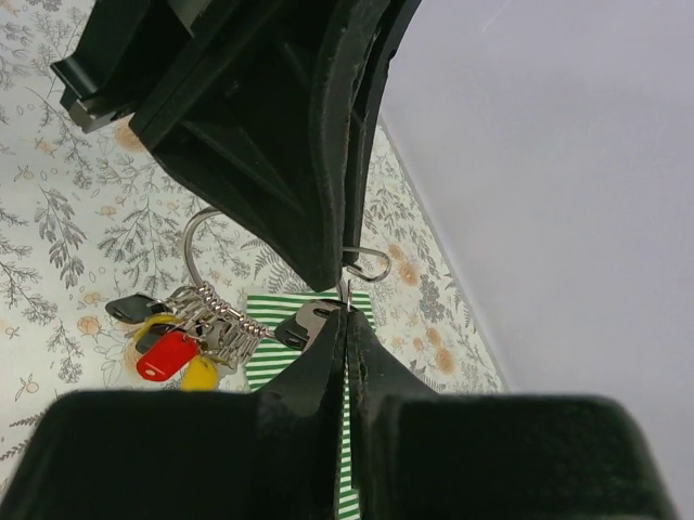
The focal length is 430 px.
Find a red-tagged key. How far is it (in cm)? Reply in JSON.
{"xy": [169, 354], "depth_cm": 25.0}
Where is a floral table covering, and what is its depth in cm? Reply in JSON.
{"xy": [92, 216], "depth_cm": 43.3}
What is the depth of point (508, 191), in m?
0.696
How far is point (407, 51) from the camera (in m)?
0.798
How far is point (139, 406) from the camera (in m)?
0.033
